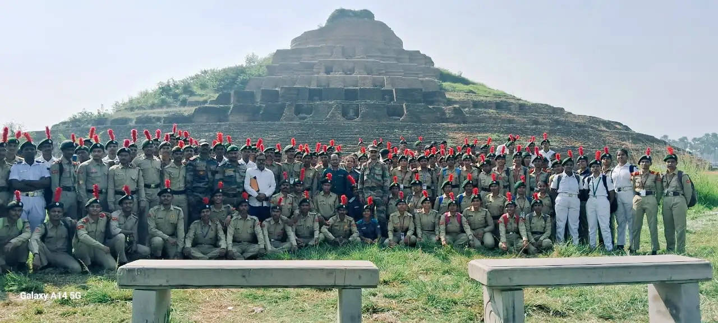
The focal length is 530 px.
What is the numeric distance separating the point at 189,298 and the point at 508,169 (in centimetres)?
555

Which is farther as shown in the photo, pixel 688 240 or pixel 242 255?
pixel 688 240

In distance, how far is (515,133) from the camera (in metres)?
20.5

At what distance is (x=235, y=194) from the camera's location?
758 centimetres

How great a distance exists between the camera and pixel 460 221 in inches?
299

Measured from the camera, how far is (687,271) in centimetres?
372

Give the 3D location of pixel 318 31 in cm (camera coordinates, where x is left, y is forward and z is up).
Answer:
(312, 4116, 1010)

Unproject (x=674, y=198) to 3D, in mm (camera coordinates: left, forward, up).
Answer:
(-4301, 7211, -509)

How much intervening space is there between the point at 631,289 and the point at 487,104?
68.9ft

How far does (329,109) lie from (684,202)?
16467mm

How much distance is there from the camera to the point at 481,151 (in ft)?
39.2

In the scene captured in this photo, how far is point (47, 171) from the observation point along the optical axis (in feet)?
21.7

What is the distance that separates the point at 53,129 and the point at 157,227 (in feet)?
67.8

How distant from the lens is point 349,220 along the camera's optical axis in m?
7.56

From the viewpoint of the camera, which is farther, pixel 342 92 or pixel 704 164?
pixel 342 92

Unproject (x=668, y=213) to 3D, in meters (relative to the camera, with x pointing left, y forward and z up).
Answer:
(-4.26, 7.27, -0.71)

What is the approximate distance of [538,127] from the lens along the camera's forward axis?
71.3ft

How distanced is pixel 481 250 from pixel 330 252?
2050mm

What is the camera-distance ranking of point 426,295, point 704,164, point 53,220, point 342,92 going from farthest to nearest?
point 342,92 > point 704,164 > point 53,220 > point 426,295

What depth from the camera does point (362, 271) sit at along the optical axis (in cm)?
357

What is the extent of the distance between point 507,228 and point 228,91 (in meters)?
22.8

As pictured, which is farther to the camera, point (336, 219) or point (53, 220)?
point (336, 219)

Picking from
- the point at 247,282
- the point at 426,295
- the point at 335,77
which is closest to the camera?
the point at 247,282
